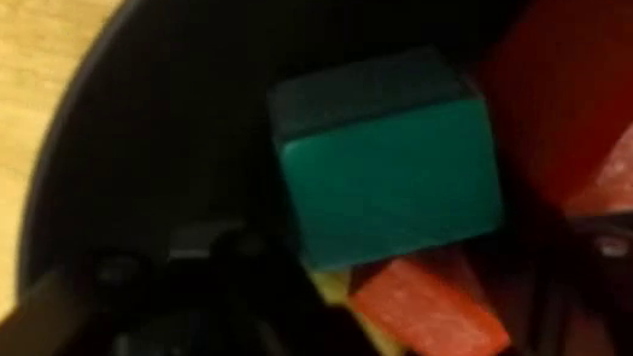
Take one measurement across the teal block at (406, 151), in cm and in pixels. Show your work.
Physical span ≈ 3.4 cm
Opposite edges: (284, 182), (492, 131)
Span in the image = √((492 - 284)² + (182 - 131)²) = 214 px
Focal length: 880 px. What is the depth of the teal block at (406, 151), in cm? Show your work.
Depth = focal length × physical span / span in the image = 880 × 3.4 / 214 = 14.0 cm
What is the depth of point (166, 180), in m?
0.169
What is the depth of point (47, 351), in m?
0.101
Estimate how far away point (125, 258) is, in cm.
11.9
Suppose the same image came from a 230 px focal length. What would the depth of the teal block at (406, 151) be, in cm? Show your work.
Depth = focal length × physical span / span in the image = 230 × 3.4 / 214 = 3.7 cm
